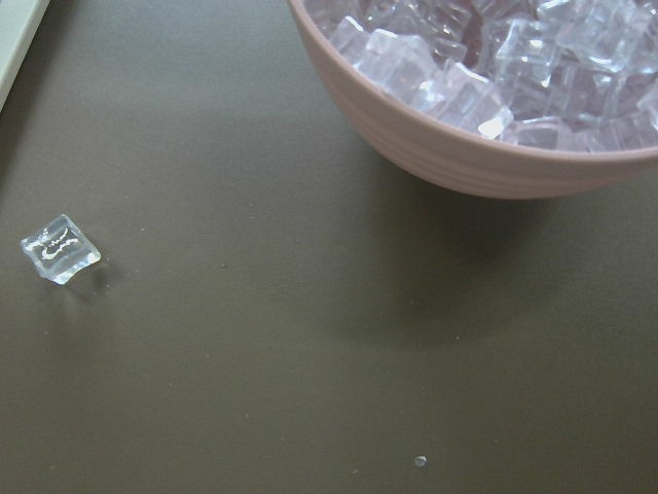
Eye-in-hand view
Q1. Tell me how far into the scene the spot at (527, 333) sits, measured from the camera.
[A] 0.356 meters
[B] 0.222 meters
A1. B

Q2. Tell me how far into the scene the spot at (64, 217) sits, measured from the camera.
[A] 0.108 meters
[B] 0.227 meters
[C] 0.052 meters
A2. B

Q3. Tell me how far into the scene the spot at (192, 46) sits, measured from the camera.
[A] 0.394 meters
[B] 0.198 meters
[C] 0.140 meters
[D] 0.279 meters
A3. D

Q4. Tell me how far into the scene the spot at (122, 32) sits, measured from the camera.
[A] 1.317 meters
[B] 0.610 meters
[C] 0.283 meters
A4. C

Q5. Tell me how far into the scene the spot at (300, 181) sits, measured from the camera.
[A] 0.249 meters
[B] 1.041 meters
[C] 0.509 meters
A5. A

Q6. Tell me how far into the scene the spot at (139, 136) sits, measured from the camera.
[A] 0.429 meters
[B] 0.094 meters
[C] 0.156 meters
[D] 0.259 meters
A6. D

